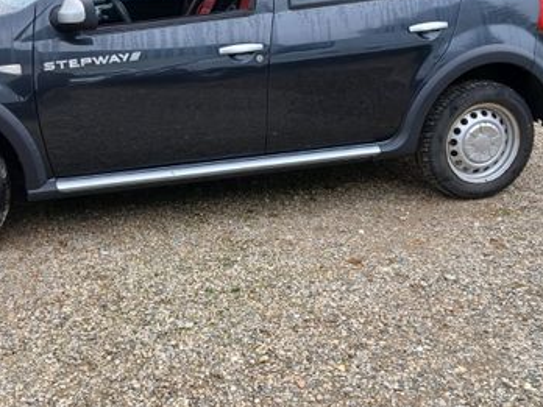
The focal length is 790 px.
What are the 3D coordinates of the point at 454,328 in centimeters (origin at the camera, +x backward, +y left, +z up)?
(-338, -75, -51)

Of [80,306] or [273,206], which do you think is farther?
[273,206]

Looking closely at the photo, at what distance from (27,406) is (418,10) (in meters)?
2.84

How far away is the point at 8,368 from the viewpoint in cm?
303

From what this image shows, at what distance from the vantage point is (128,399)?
2871mm

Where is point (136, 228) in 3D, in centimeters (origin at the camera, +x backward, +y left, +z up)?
(-426, 73, -13)

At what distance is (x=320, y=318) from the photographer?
3418 millimetres

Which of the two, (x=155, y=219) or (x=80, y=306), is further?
(x=155, y=219)

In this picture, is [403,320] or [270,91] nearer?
[403,320]

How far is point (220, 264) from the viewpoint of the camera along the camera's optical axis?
3889mm

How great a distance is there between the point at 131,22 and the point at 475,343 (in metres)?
2.18

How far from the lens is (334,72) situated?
4181mm

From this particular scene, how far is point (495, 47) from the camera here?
4.45m

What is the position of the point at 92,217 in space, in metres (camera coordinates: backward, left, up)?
(-4.41, 1.00, -0.08)

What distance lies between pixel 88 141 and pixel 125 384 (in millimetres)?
1400

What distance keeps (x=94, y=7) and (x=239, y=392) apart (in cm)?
197

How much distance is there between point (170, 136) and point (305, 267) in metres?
0.95

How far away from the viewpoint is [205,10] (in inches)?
164

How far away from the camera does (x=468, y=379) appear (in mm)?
3037

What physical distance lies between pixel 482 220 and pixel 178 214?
1688mm

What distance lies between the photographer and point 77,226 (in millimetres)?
4292
